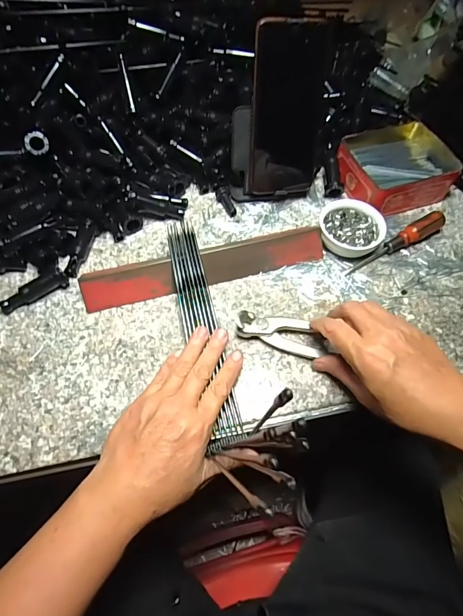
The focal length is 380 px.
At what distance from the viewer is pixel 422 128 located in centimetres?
49.3

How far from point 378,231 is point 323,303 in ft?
0.356

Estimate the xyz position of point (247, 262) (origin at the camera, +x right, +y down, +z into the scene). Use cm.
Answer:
(1.7, -5.0, 41.2)

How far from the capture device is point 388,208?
46.4 cm

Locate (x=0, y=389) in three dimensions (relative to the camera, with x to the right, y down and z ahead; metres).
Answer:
(-0.209, 0.073, 0.343)

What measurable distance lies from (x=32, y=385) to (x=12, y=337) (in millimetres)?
58

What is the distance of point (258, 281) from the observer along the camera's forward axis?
414 millimetres

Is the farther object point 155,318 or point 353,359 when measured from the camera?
point 155,318

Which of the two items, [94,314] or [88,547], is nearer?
[88,547]

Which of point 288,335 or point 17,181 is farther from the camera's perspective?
point 17,181

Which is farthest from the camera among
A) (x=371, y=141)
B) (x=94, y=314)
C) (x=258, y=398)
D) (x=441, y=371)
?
(x=371, y=141)

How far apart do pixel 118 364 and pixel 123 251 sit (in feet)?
0.448

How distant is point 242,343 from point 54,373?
0.586 ft

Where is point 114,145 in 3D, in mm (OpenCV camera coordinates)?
(-140, -195, 455)

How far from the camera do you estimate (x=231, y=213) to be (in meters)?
0.457

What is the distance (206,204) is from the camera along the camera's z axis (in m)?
0.471

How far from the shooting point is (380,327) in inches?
12.15

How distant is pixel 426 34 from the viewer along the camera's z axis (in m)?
0.618

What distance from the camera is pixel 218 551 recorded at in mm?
957

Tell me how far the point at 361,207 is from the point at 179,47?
0.292 metres

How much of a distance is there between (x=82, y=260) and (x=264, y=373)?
0.232 m

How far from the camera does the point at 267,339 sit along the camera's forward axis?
1.225ft

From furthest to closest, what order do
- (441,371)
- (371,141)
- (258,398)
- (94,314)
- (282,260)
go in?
(371,141)
(282,260)
(94,314)
(258,398)
(441,371)
